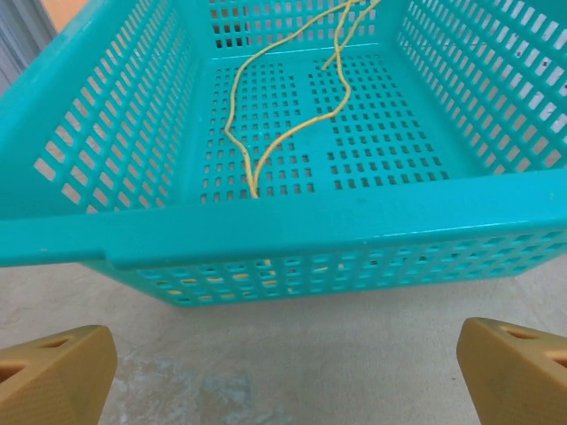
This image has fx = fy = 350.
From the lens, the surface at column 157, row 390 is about 6.2 inches away.
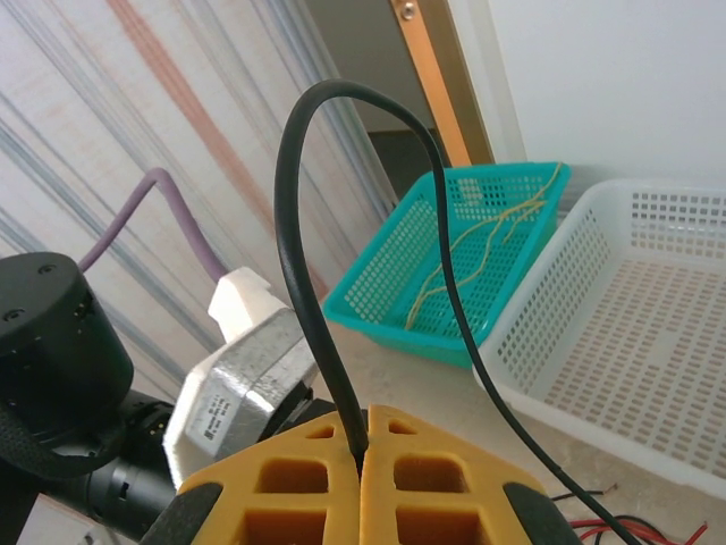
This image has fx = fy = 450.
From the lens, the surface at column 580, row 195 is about 30.6 inches away.
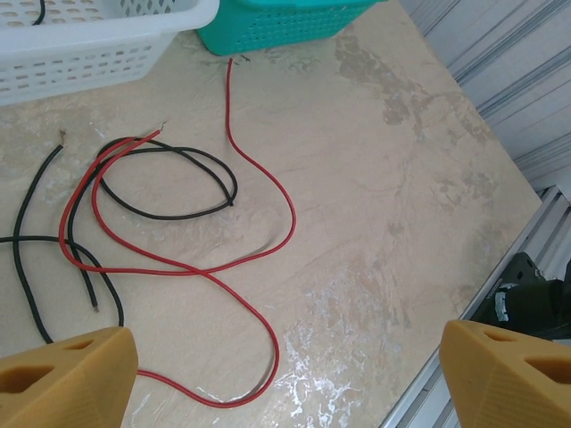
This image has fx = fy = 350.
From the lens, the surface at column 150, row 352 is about 9.7 inches away.
